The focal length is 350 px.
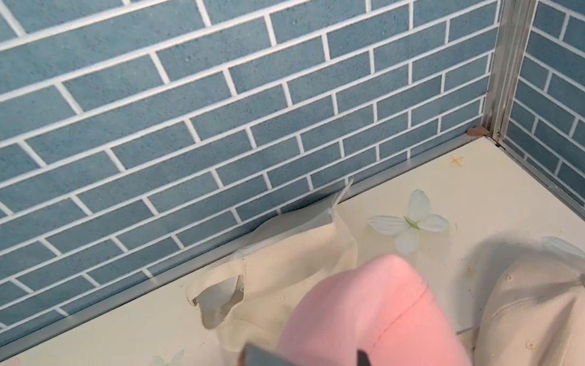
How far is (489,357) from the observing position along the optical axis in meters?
0.357

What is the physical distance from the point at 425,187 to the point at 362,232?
0.135 m

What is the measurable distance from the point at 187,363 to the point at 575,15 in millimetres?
676

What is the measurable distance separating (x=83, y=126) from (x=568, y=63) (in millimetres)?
645

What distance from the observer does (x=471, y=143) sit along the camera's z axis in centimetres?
60.5

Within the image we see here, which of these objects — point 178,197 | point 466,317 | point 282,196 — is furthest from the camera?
point 282,196

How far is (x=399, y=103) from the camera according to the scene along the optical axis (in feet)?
1.769

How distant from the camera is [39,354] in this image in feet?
1.789

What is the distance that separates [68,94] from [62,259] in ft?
0.771

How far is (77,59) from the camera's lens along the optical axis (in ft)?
1.227

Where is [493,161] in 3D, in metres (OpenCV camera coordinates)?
(0.351, -0.034, 0.569)

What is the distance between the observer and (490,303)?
14.91 inches

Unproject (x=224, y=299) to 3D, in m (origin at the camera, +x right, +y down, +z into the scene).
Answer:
(-0.071, 0.119, 0.407)

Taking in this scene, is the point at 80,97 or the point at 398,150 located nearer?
the point at 80,97

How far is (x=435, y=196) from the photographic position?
55.2cm

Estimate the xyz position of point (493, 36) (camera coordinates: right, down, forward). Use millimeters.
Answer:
(321, -216, 512)

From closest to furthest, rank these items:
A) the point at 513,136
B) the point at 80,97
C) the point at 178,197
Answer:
the point at 80,97 < the point at 178,197 < the point at 513,136

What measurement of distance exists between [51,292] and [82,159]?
222 millimetres

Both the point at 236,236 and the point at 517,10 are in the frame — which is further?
the point at 236,236

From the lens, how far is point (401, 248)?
0.509m

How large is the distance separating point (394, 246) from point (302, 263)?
180 millimetres

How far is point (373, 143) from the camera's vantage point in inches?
22.75
